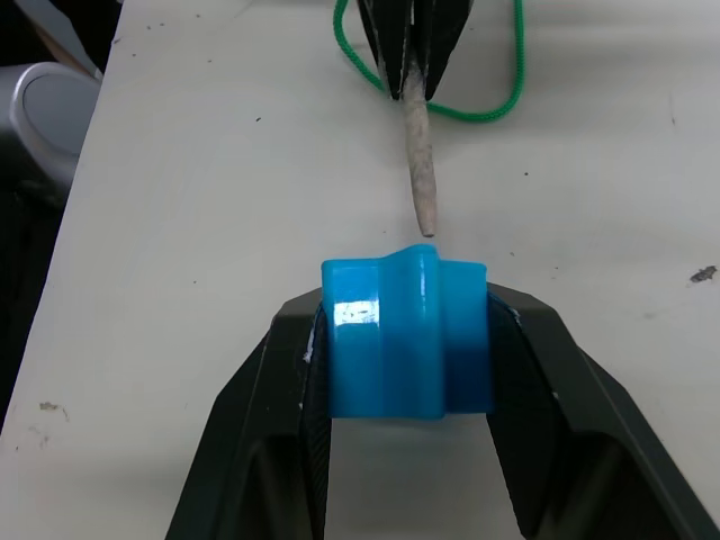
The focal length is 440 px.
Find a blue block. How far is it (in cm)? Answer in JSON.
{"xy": [406, 312], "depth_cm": 7.7}
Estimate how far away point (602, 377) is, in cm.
6.3
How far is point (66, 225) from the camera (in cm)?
11.5
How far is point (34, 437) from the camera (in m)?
0.096
